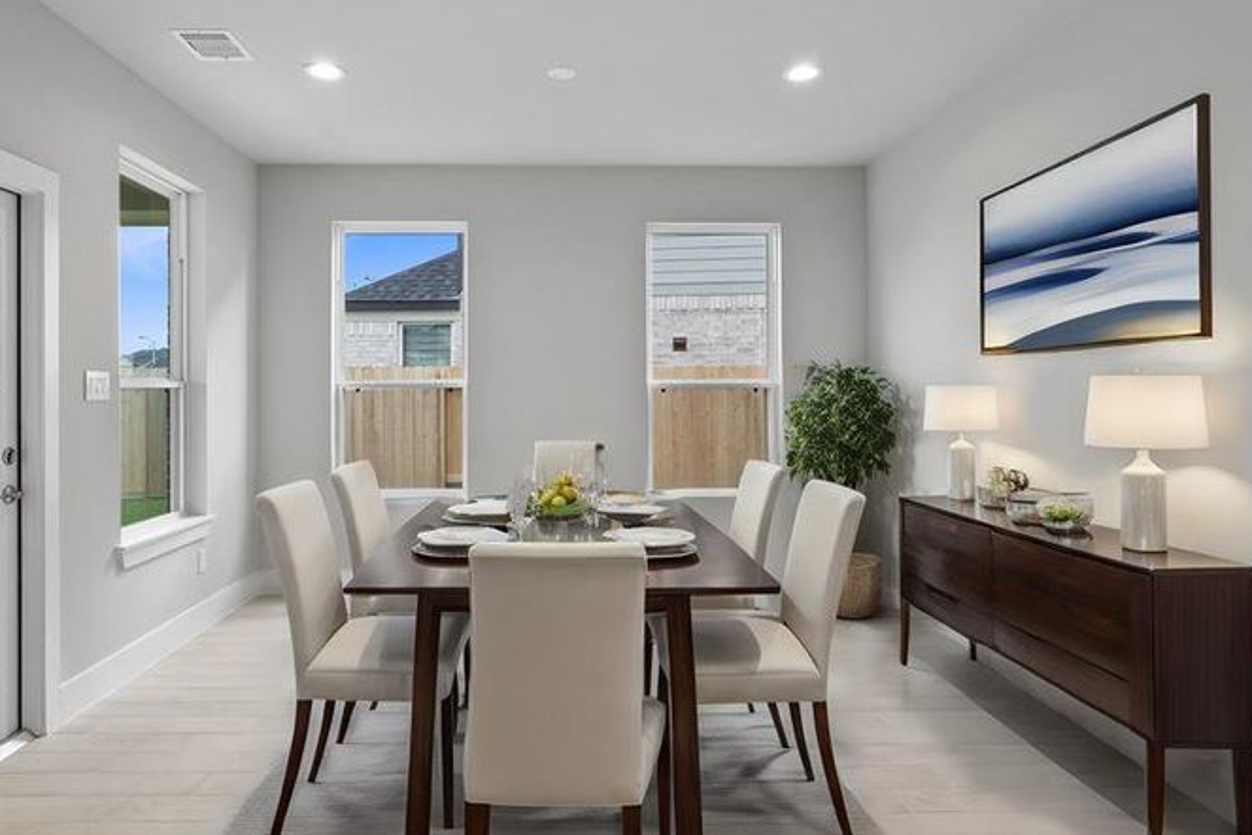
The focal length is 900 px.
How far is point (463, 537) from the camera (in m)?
2.75
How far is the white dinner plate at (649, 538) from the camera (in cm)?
271.5
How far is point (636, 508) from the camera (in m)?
3.37
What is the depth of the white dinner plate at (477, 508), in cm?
334.4
